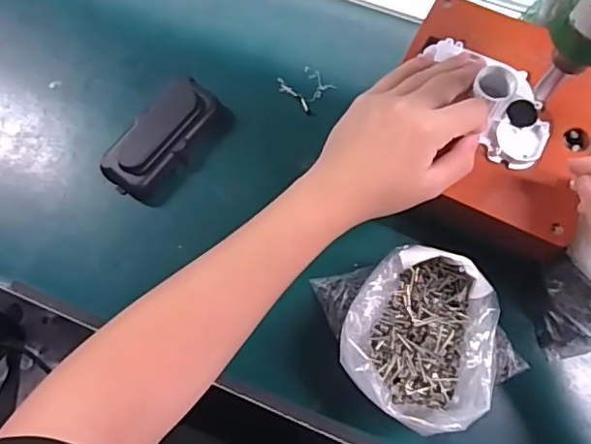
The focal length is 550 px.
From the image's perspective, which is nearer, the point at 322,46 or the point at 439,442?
the point at 439,442

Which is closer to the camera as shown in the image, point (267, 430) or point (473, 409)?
point (473, 409)

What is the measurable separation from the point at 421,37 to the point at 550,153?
0.123m

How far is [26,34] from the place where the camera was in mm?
493

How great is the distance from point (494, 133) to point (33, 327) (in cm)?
50.0

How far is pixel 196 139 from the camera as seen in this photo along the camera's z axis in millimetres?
443

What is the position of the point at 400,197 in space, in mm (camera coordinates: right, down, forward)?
(66, -16, 344)

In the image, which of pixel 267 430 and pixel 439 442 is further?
pixel 267 430

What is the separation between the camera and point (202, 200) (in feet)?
1.452

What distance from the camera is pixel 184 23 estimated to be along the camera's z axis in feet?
1.616

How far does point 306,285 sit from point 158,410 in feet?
0.476

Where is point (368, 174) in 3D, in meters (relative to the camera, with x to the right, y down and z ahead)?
(0.045, -0.029, 0.336)

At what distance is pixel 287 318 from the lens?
1.360ft

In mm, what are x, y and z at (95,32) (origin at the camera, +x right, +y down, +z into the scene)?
(-180, -171, 493)

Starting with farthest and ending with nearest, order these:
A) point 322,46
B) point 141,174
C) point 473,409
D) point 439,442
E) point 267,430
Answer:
point 267,430
point 322,46
point 141,174
point 439,442
point 473,409

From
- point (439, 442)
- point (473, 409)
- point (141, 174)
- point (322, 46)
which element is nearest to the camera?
point (473, 409)

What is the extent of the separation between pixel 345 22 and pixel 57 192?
291 millimetres

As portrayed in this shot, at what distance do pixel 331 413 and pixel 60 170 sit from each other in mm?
296

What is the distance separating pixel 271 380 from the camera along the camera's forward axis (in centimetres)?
40.0

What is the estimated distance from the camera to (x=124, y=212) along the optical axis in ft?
1.451

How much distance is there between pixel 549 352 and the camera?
39.7 cm

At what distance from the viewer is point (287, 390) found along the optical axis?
0.400 m

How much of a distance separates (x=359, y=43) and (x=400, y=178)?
19.3 centimetres
